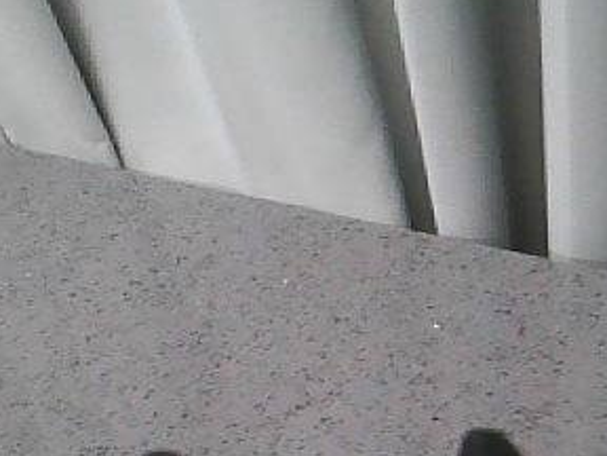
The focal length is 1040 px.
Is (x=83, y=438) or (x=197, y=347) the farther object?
(x=197, y=347)

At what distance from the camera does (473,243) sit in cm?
51.3

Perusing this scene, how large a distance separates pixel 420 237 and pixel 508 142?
65 mm

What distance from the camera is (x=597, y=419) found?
16.40 inches

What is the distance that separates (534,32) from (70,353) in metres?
0.264

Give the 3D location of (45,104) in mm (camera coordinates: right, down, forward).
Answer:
(-157, -75, 636)

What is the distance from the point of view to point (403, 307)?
487 mm

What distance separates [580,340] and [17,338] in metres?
0.272

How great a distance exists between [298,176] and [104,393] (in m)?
0.157

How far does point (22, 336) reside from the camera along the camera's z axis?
1.705 ft

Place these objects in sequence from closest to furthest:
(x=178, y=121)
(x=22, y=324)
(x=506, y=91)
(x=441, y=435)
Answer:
(x=441, y=435), (x=506, y=91), (x=22, y=324), (x=178, y=121)

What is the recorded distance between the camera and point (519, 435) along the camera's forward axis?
41.7 cm

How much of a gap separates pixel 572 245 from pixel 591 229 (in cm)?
1.4

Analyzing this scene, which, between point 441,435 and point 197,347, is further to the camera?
point 197,347

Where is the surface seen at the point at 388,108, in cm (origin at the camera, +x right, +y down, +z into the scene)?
(4.3, -5.9, 51.7)

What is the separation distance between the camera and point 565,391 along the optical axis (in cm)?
43.1

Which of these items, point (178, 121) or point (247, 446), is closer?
point (247, 446)

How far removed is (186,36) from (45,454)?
21.9 centimetres

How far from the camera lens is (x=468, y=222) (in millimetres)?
520

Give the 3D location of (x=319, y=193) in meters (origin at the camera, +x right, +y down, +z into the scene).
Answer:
(0.008, -0.019, 0.554)

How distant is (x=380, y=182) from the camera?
1.747 feet

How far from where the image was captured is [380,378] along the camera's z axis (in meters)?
0.455

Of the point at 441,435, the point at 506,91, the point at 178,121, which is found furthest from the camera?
the point at 178,121
